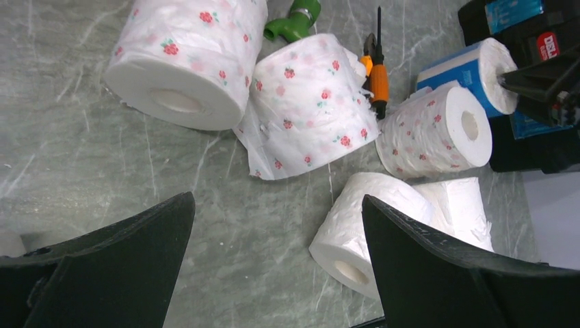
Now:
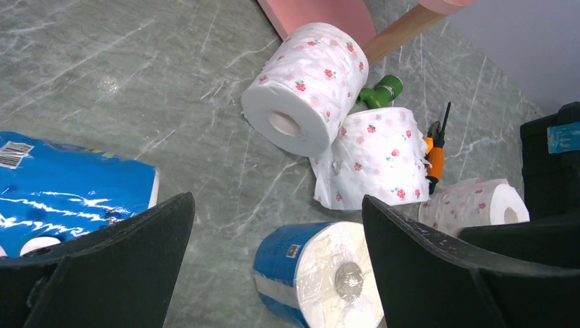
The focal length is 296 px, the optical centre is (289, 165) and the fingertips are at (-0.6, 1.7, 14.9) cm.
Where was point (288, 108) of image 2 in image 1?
[169, 83]
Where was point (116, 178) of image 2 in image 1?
out of view
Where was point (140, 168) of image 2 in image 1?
out of view
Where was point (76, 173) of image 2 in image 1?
out of view
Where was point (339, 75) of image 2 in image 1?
[223, 15]
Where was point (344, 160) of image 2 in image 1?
[270, 120]
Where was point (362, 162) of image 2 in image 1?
[291, 118]
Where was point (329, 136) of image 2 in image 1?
[236, 101]
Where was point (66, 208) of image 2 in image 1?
out of view
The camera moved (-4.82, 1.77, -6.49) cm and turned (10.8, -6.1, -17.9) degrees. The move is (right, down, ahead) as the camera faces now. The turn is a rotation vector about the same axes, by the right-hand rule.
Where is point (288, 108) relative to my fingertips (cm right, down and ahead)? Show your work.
Same point in image 1: (169, 83)
Lens distortion: small
Corrected for the turn = (169, 83) rotated by (-10.8, 6.1, 17.9) degrees = (228, 116)
Disparity in x = 228 − 288 = -60 px
Pixels from centre = 228 − 289 = -61 px
Depth = (focal length × move right − pixels from centre × move ahead) / disparity = (296 × (-4.82) − (-61) × (-6.49)) / (-60) = (-1426.72 − 395.89) / (-60) = -1822.61 / (-60) = 30.4 cm
Right of the camera = (x − centre x) × depth / focal length = (288 − 289) × 30.4 / 296 = -0.1 cm
Down from the camera = (y − centre y) × depth / focal length = (108 − 165) × 30.4 / 296 = -5.9 cm
From the fingertips = (right, down, depth) − fingertips = (-0.1, -5.9, 30.4) − (-0.6, 1.7, 14.9) = (0.5, -7.6, 15.5) cm
Between the fingers? no
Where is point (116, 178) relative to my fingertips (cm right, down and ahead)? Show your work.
Same point in image 1: out of view, so can't triangulate
Depth ≈ 20.0 cm
Right of the camera = (x − centre x) × depth / focal length = (116 − 289) × 20.0 / 296 = -11.7 cm
Down from the camera = (y − centre y) × depth / focal length = (178 − 165) × 20.0 / 296 = 0.9 cm
From the fingertips = (right, down, depth) − fingertips = (-11.7, 0.9, 20.0) − (-0.6, 1.7, 14.9) = (-11.1, -0.8, 5.1) cm
Between the fingers? no
